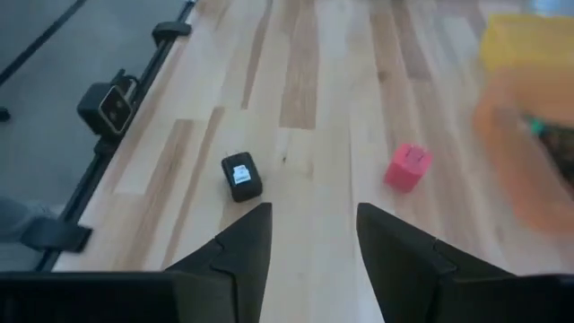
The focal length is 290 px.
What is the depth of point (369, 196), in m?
0.31
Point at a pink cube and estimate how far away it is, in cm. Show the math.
Pixel: (411, 161)
Edges: (397, 188), (418, 146)
Span in pixels = sqrt((418 - 397)^2 + (188 - 146)^2) = 47 px
Real span: about 4.8 cm
Distance from the camera = focal length * real span / span in pixels = 290 * 4.8 / 47 = 29.6 cm
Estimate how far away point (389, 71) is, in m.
0.43
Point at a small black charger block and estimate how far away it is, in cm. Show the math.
Pixel: (238, 165)
Edges: (235, 154), (249, 198)
Span in pixels = sqrt((249 - 235)^2 + (198 - 154)^2) = 46 px
Real span: about 4.8 cm
Distance from the camera = focal length * real span / span in pixels = 290 * 4.8 / 46 = 30.3 cm
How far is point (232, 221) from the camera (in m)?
0.29
